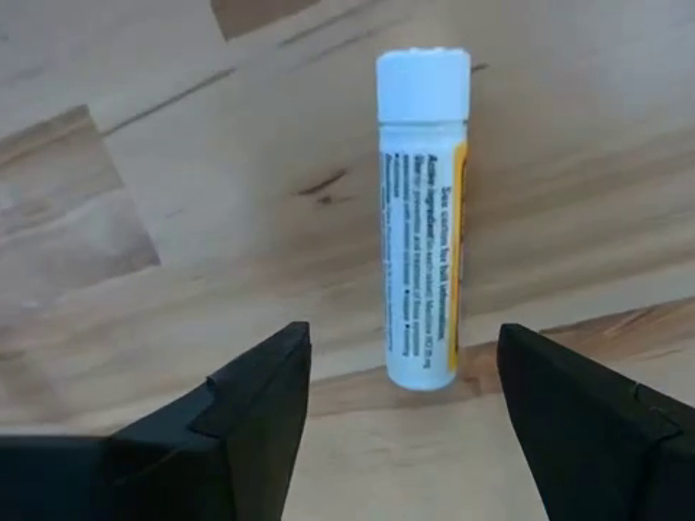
**For this image, determine the depth of the white tube located at column 422, row 217. Reply in plain English.**
Its depth is about 4 inches.

**Would the white tube located at column 422, row 217 go between two walls 2 inches apart? (Y/N)**
Y

**What length does the white tube located at column 422, row 217 have? Reply in plain English.**
Best guess, 3 inches.

